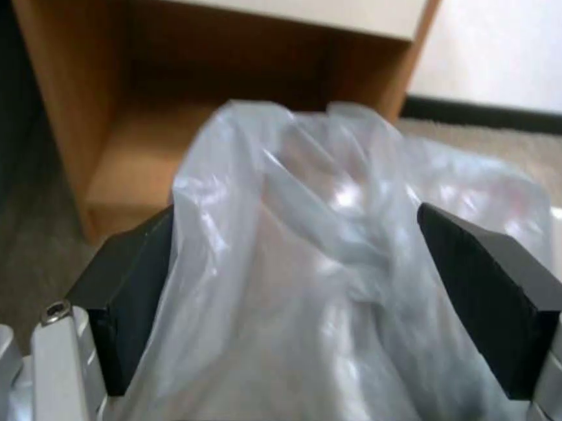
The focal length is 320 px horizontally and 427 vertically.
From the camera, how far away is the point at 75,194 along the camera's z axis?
409mm

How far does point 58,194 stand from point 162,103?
0.199 metres

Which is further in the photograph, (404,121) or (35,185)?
(404,121)

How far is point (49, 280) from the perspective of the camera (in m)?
0.417

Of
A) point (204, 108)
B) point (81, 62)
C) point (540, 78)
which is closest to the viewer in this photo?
point (81, 62)

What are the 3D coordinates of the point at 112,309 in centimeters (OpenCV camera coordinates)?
(-4.2, 1.8, 7.7)

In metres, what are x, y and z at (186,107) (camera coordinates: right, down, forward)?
(-0.168, -0.139, 0.561)

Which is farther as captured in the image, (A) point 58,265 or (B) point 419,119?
(B) point 419,119

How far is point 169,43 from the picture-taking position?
596 millimetres

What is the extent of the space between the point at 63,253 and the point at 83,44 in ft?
0.718

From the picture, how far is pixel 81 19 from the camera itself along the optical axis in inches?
14.53

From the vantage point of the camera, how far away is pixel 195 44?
60.3 cm

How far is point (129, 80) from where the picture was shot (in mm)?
567

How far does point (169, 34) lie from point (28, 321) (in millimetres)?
420

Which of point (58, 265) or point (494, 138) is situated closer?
point (58, 265)

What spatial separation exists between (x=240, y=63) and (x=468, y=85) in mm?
535

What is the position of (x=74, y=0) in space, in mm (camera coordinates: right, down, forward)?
(-236, -180, 351)

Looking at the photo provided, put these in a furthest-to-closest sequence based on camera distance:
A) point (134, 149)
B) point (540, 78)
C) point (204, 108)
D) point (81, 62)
1. point (540, 78)
2. point (204, 108)
3. point (134, 149)
4. point (81, 62)

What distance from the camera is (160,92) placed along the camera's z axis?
56.8cm

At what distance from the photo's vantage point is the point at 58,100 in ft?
1.079

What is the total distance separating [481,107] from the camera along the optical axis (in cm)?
78.8

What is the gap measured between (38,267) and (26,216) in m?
0.077

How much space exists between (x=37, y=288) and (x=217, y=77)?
40.3 centimetres
